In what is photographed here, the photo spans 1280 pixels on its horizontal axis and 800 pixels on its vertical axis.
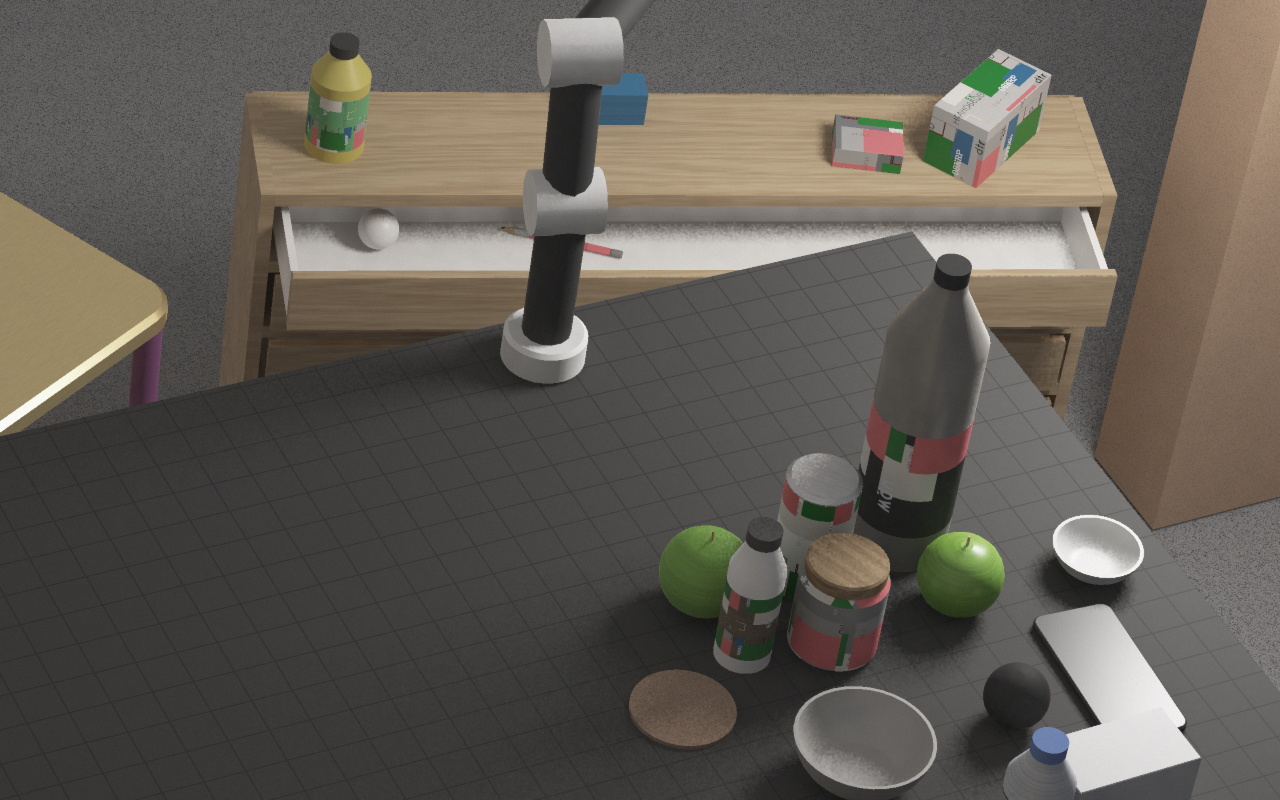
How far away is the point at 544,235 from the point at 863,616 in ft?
1.519

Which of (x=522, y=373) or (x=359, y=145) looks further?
(x=359, y=145)

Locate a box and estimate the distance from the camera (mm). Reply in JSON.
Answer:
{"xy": [1133, 760], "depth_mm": 4024}

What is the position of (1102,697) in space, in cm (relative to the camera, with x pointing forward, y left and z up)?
(416.0, -39.3, -25.3)

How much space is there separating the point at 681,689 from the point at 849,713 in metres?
0.143

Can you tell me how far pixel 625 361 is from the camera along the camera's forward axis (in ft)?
14.534

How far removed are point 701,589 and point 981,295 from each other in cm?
104.3

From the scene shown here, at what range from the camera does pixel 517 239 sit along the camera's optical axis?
202.35 inches

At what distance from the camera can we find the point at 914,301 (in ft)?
13.524

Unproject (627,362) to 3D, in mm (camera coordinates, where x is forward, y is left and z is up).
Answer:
(4429, 11, 34)

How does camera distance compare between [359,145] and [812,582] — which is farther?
[359,145]

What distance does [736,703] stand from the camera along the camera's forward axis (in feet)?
13.487

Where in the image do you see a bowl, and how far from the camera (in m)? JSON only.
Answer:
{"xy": [1097, 549], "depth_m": 4.310}

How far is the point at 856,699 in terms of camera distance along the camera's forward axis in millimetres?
4085

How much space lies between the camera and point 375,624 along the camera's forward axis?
13.546 ft

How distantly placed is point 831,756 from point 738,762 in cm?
7.9

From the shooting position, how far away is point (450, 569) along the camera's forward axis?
4192 mm

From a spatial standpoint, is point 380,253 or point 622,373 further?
point 380,253

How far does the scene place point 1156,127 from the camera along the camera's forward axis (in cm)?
605.7
